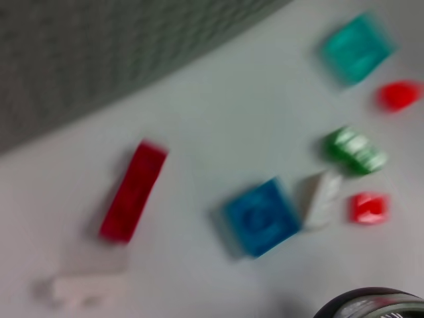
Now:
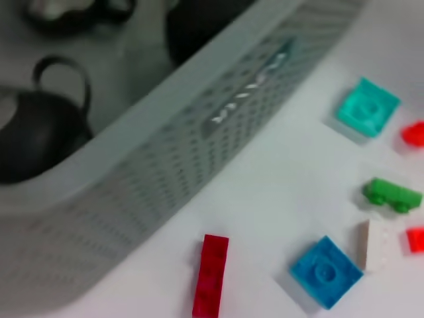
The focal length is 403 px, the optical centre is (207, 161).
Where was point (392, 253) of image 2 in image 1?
[334, 213]
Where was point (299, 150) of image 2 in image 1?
[268, 80]
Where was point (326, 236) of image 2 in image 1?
[273, 179]
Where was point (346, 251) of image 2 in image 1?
[289, 202]
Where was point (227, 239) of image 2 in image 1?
[166, 153]
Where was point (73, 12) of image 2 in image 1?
out of view
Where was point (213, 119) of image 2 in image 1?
out of view
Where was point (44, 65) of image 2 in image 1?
out of view
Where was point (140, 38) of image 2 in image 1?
out of view
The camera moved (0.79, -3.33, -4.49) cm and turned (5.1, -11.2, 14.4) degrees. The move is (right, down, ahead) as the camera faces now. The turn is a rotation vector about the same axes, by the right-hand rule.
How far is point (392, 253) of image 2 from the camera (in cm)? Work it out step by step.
In image 1: (334, 213)
Lens distortion: small
With the camera's turn undone = (334, 213) rotated by (-5.1, 11.2, -14.4) degrees = (444, 209)
Parallax in x = 444 − 392 = 52 px
Pixels from centre = 444 − 207 = 237 px
Depth = (focal length × move right − pixels from centre × move ahead) / parallax = (403 × 0.79 − 237 × (-4.49)) / 52 = (318.37 − (-1064.13)) / 52 = 1382.5 / 52 = 26.6 cm
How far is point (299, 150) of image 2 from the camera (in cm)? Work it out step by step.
In image 1: (268, 80)
Lens distortion: small
With the camera's turn undone = (268, 80) rotated by (-5.1, 11.2, -14.4) degrees = (331, 91)
Parallax in y = 91 − 150 = -59 px
Pixels from centre = 91 − 161 = -70 px
Depth = (focal length × move down − pixels from centre × move ahead) / parallax = (403 × (-3.33) − (-70) × (-4.49)) / (-59) = (-1341.99 − 314.3) / (-59) = -1656.29 / (-59) = 28.1 cm
